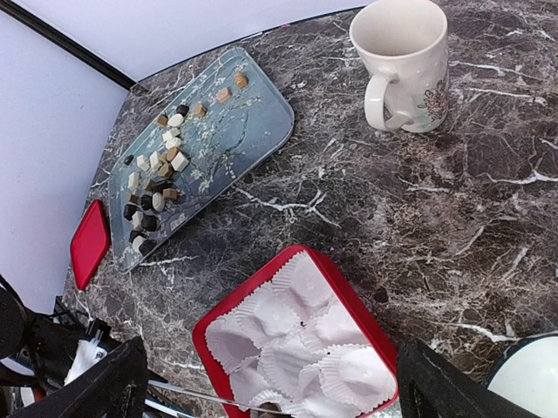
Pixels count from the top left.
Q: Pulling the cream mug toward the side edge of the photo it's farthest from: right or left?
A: left
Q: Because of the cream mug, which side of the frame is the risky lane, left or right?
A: right
